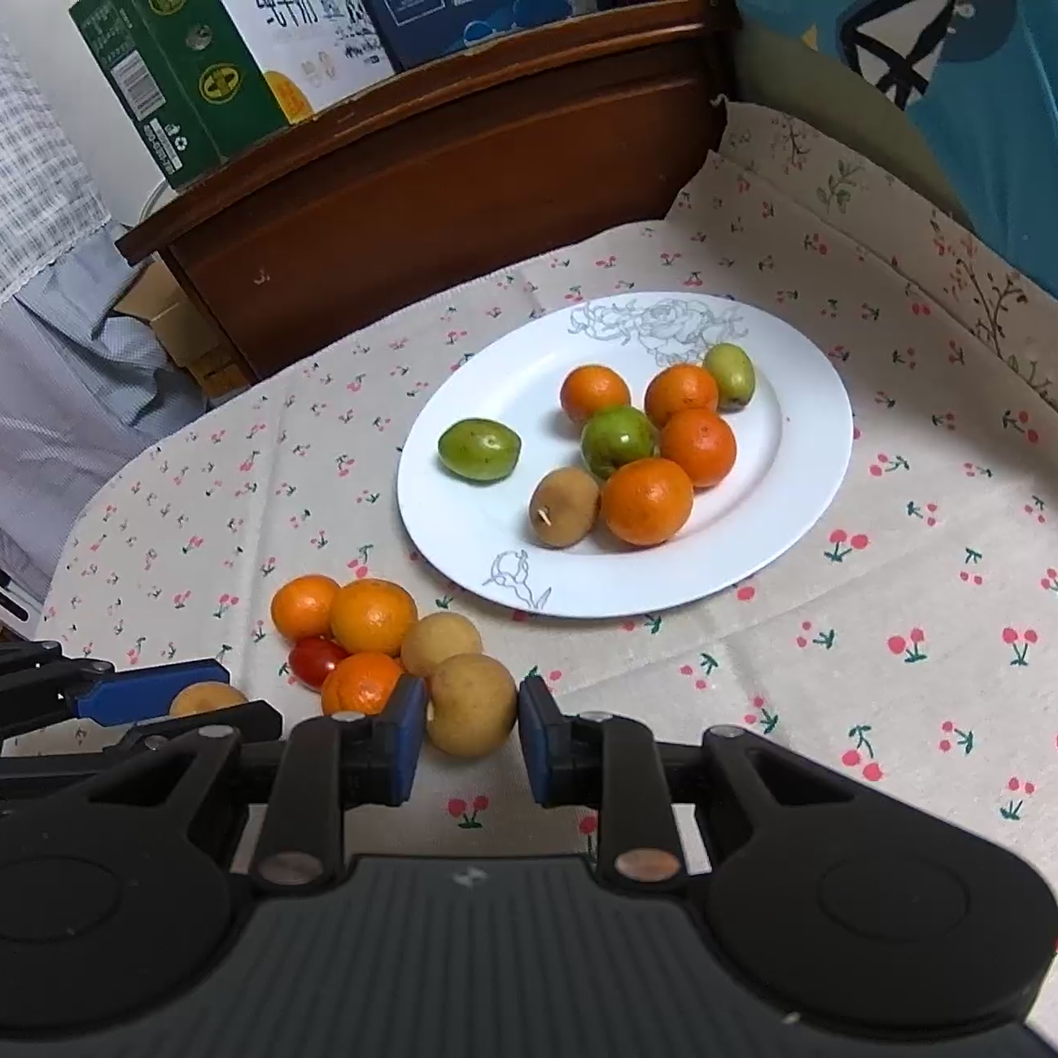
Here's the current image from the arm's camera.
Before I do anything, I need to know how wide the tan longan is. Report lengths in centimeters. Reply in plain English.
The real-world width of the tan longan is close to 2.6 centimeters.

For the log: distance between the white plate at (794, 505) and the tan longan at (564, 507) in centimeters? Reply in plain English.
Between the white plate and the tan longan, the distance is 8.5 centimeters.

